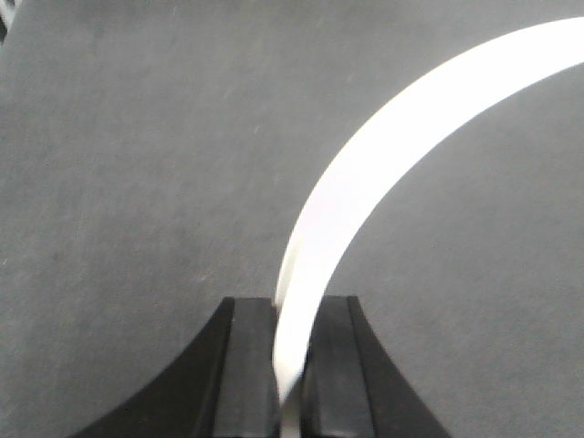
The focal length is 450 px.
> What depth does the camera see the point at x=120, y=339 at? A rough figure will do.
The range from the camera to the point at x=120, y=339 is 362 mm.
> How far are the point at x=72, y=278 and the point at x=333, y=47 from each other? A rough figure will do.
The distance from the point at x=72, y=278 to the point at x=333, y=47 is 411 mm.
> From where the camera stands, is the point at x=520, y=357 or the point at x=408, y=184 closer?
Depth-wise, of the point at x=520, y=357 and the point at x=408, y=184, the nearer is the point at x=520, y=357.
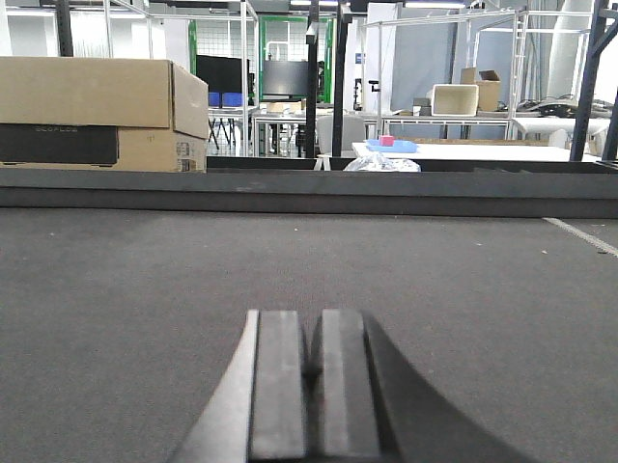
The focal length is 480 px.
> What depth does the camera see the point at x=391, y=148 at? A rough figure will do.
The range from the camera to the point at x=391, y=148 is 2189 mm.
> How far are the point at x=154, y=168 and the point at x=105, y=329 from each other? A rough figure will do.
The distance from the point at x=154, y=168 to the point at x=105, y=329 is 523 mm.
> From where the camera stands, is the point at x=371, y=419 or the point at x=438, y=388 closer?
Depth-wise, of the point at x=371, y=419 and the point at x=438, y=388, the nearer is the point at x=371, y=419.
